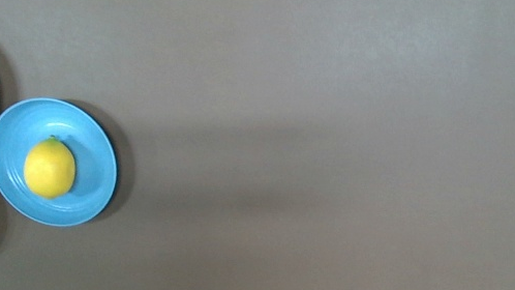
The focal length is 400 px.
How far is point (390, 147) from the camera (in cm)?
59.3
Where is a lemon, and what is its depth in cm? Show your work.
Position in the image: (49, 171)
Endpoints: (30, 189), (69, 150)
Apparent size = √((69 - 30)² + (189 - 150)²) = 55 px
Real size ≈ 7.5 cm
Depth = focal length · real size / apparent size = 400 · 7.5 / 55 = 54.5 cm
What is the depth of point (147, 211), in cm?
63.8
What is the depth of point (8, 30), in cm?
58.3
